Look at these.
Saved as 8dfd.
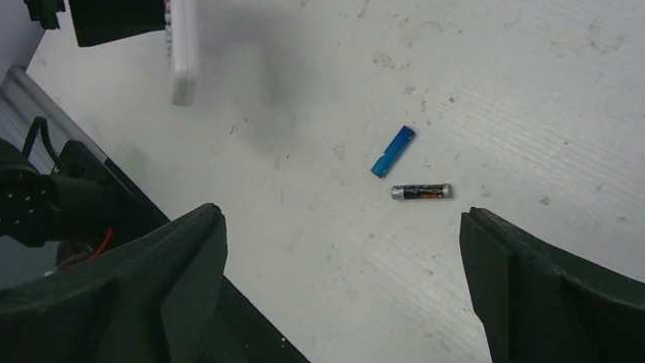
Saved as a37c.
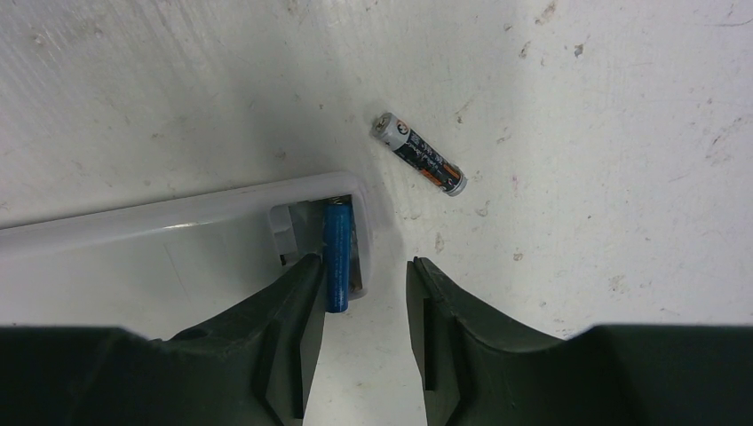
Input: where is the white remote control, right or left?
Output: left
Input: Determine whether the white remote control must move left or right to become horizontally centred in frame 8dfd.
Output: right
